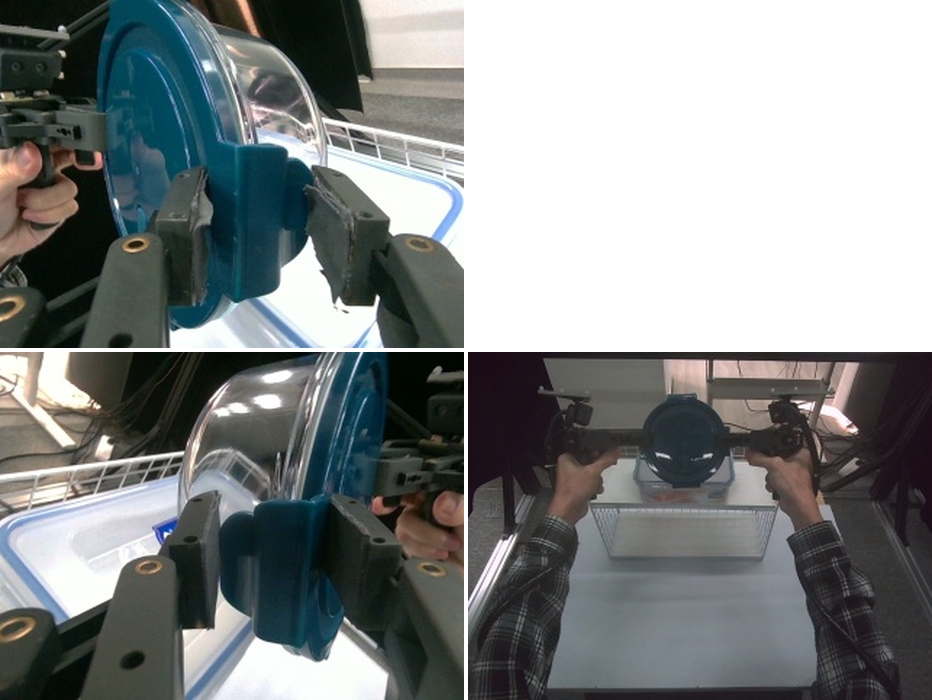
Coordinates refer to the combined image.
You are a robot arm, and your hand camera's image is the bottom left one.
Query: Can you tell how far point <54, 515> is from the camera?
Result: Roughly 176 mm from the viewpoint.
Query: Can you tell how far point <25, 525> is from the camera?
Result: Roughly 163 mm from the viewpoint.
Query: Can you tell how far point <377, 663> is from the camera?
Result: Roughly 643 mm from the viewpoint.
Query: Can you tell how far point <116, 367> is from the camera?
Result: Roughly 1622 mm from the viewpoint.
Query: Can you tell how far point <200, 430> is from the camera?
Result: Roughly 166 mm from the viewpoint.
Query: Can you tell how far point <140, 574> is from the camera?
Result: Roughly 74 mm from the viewpoint.
